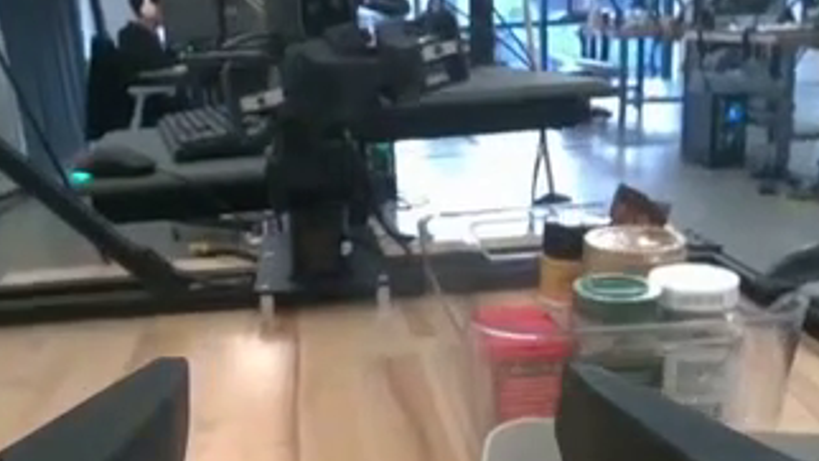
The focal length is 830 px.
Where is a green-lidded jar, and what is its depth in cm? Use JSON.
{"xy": [614, 296], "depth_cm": 41.4}
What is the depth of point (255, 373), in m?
0.627
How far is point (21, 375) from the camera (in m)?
0.656
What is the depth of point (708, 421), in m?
0.085
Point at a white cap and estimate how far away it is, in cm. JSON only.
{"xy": [700, 286], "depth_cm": 41.5}
